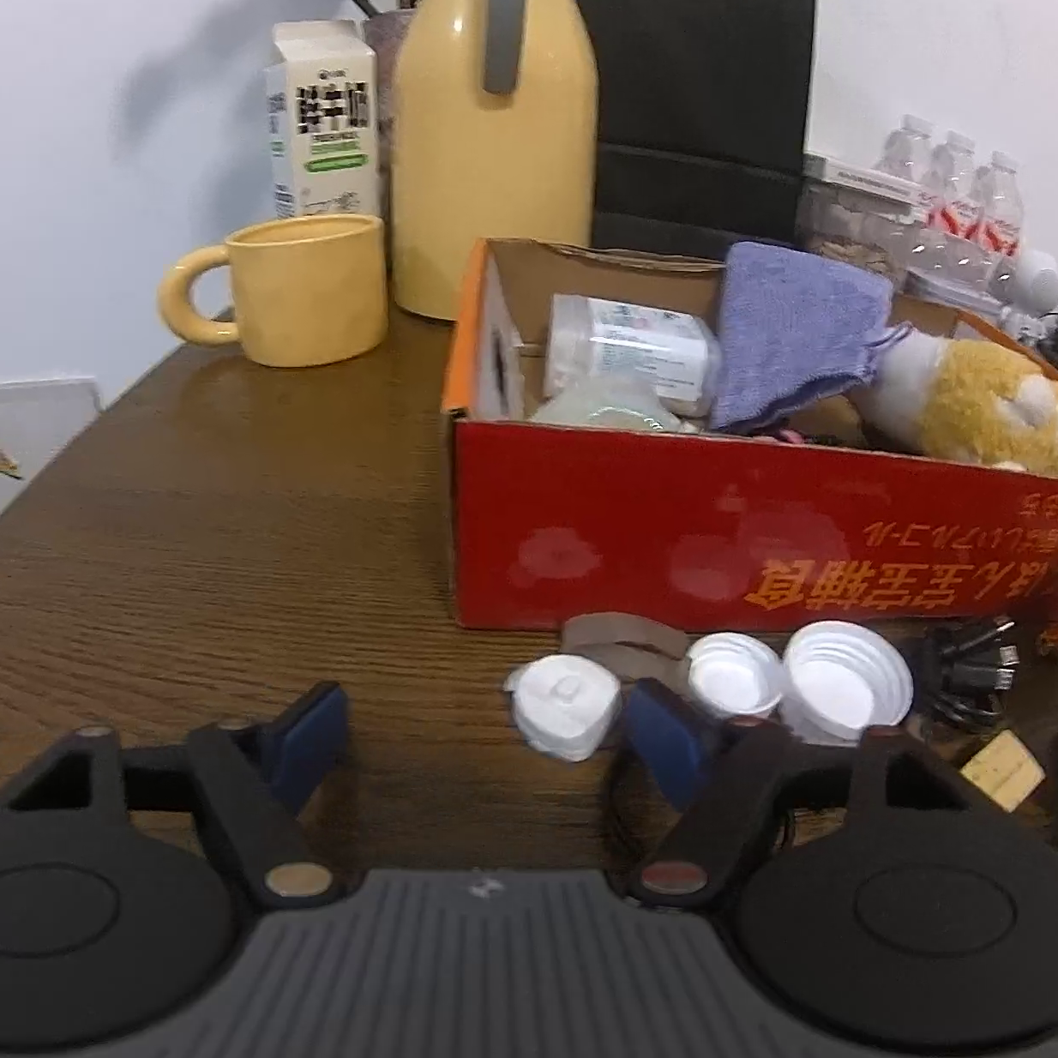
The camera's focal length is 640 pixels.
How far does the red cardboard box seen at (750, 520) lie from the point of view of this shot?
About 15.9 centimeters.
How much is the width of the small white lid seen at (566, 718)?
2.9 centimeters, roughly.
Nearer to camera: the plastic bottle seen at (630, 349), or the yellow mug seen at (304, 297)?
Pretty sure it's the plastic bottle.
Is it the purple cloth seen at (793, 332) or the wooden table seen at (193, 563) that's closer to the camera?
Should be the wooden table.
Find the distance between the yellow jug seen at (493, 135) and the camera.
Close to 33.1 centimeters.
